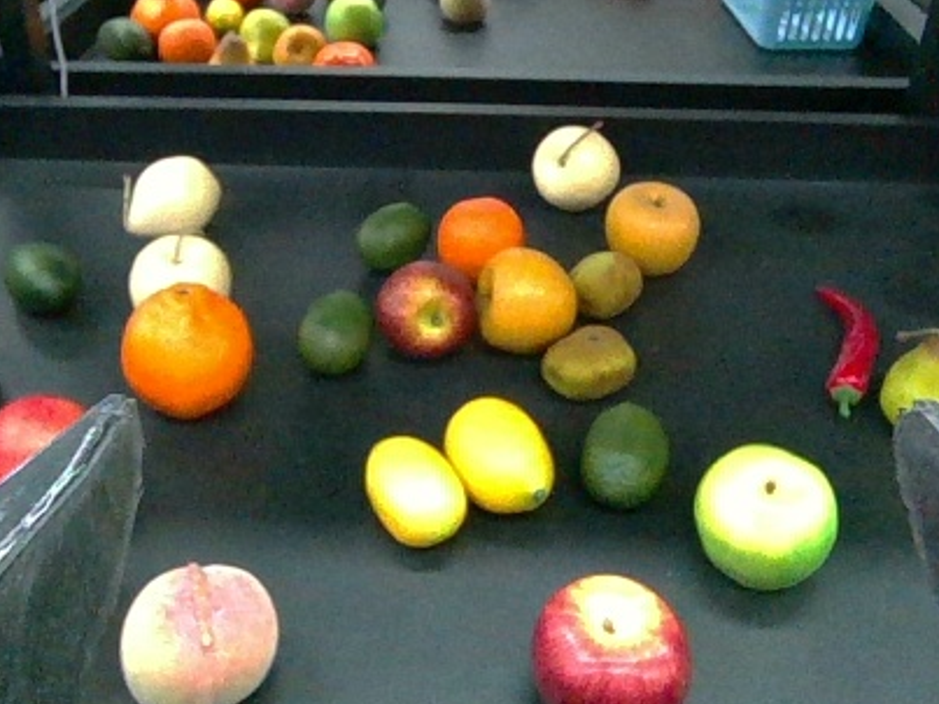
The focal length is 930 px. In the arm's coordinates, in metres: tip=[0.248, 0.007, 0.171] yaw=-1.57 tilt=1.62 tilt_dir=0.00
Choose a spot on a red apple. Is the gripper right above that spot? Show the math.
Red apple: at (611, 660)
Spot straight below the gripper: below the picture
Error right in the picture ≈ 0.072 m
Error up in the picture ≈ 0.238 m
Picture right, in the arm's axes = (cos(yaw), sin(yaw)) = (cos(-1.57), sin(-1.57)) = (0.001, -1.000)
Picture up, in the arm's axes = (-sin(yaw), cos(yaw)) = (1.000, 0.001)
Move = error right × picture right + error up × picture up = 0.072 × (0.001, -1.000) + 0.238 × (1.000, 0.001) = (0.238, -0.072) m
Target = tip + move = (0.248, 0.007) + (0.238, -0.072) = (0.486, -0.065) m
Length of the move = √(0.238² + (-0.072)²) = 0.249 m
Lined up (within 0.02 m)? 0.249 ≥ 0.02, so no
